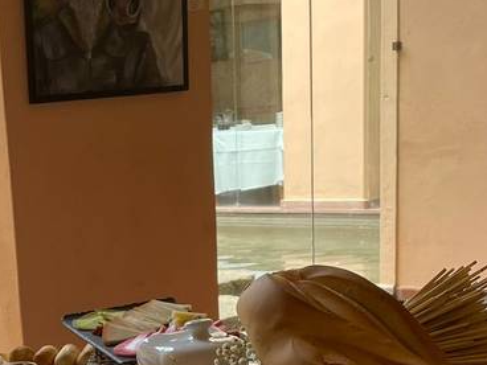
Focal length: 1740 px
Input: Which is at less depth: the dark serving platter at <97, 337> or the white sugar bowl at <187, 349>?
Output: white sugar bowl
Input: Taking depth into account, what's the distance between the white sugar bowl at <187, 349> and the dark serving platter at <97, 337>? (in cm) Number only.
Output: 51.4
